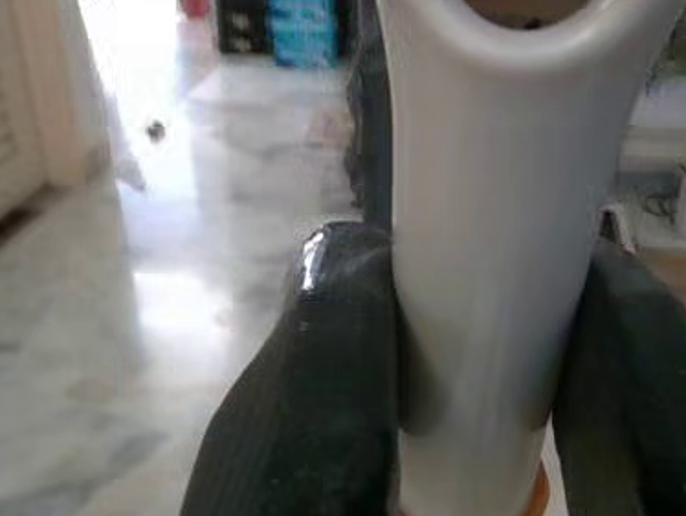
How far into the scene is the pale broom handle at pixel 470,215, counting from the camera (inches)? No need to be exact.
Approx. 3 in.
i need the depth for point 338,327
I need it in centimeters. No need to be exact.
Approx. 7 cm.
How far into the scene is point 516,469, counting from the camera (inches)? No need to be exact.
Approx. 4 in.
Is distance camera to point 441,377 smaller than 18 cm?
Yep.
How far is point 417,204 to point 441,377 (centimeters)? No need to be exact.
Approx. 2 cm.
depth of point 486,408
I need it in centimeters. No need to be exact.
Approx. 8 cm.
